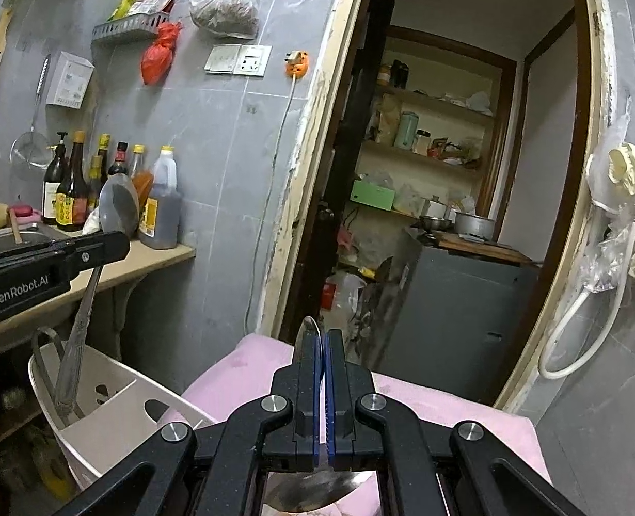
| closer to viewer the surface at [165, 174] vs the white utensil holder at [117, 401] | the white utensil holder at [117, 401] |
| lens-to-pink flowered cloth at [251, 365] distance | 38.2 cm |
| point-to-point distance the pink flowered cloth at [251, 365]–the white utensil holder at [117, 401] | 23.1 cm |
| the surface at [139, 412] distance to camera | 17.5 cm |
